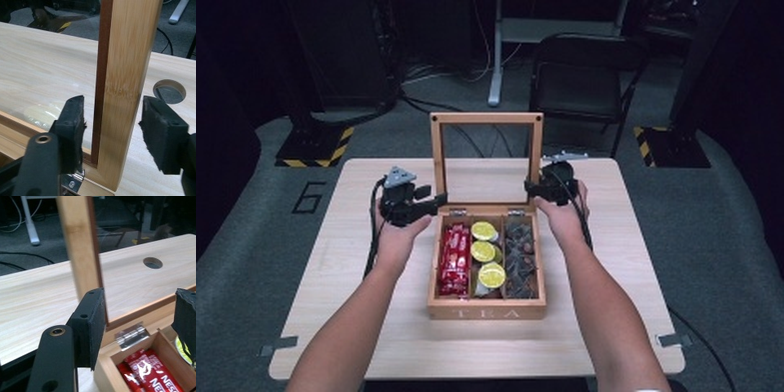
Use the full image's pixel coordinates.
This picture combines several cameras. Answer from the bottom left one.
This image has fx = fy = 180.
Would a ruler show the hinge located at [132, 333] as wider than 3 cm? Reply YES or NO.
NO.
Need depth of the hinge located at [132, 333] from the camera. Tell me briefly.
The depth of the hinge located at [132, 333] is 202 mm.
